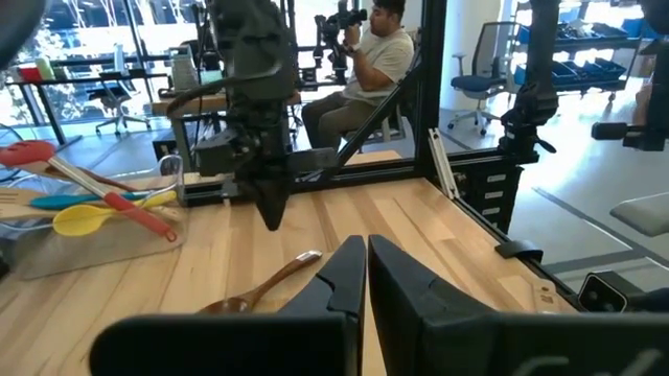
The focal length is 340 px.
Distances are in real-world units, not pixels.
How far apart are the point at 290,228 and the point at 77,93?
4320mm

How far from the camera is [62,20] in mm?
3508

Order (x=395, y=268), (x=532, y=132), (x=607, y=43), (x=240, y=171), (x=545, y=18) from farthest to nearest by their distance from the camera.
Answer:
(x=607, y=43) > (x=532, y=132) > (x=545, y=18) > (x=240, y=171) > (x=395, y=268)

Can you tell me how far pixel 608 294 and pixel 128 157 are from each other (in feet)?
12.639

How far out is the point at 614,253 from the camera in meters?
1.807

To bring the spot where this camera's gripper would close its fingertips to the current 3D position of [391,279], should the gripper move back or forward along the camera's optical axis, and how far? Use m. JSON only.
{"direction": "back", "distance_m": 0.035}

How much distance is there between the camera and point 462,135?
11.977ft

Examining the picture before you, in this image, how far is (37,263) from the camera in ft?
1.597

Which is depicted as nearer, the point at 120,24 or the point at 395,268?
the point at 395,268

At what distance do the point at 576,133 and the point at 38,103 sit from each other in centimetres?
587.1

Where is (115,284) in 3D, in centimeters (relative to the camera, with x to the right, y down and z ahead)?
(-30.3, 12.8, 45.9)

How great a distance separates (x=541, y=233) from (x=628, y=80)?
4001 mm

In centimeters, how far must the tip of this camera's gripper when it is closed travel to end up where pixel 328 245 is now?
41.8

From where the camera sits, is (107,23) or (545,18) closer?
(545,18)

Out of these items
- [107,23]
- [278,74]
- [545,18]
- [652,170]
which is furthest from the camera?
[107,23]

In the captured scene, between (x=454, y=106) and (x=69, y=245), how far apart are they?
4.083 metres

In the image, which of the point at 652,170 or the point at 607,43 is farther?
the point at 607,43

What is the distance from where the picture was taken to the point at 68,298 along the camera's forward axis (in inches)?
17.23

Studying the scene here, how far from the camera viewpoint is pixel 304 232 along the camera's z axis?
560mm

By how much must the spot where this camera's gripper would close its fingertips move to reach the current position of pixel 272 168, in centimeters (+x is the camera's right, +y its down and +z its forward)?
(-8.6, -4.6, 29.1)

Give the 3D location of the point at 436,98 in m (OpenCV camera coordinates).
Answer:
(0.196, -0.182, 0.664)

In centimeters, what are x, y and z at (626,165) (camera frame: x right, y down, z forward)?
(247.2, -21.9, 285.3)

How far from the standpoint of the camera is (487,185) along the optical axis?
772 millimetres

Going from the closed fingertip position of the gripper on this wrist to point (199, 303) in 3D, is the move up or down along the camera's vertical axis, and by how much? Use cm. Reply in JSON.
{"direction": "down", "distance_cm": 12.1}

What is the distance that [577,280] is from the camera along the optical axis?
163.0 centimetres

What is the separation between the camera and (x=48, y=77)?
11.110 feet

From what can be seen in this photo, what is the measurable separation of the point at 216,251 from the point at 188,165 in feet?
5.432
